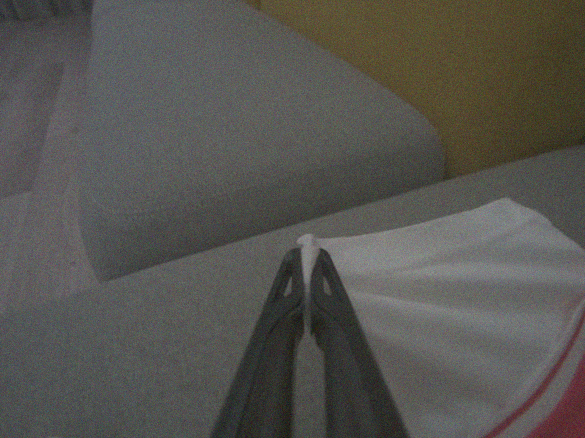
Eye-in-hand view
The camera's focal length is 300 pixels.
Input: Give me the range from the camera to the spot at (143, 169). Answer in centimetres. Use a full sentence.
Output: The camera's distance to the spot at (143, 169) comes out to 37.1 centimeters.
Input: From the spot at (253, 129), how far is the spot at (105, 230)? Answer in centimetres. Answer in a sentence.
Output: Between the spot at (253, 129) and the spot at (105, 230), the distance is 22.3 centimeters.
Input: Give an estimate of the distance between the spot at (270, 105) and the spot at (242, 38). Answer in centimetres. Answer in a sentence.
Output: The Euclidean distance from the spot at (270, 105) to the spot at (242, 38) measures 35.8 centimeters.
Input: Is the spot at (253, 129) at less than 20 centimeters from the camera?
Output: nope
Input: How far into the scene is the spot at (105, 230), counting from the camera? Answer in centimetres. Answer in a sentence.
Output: The spot at (105, 230) has a depth from the camera of 34.7 centimeters.
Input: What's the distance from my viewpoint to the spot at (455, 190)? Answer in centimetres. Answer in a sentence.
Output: In this image, the depth of the spot at (455, 190) is roughly 33.2 centimeters.
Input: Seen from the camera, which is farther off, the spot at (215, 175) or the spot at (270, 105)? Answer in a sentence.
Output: Between the spot at (270, 105) and the spot at (215, 175), the one that lies farther from the camera is the spot at (270, 105).
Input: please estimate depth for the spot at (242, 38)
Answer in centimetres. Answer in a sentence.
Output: In this image, the depth of the spot at (242, 38) is roughly 70.7 centimeters.
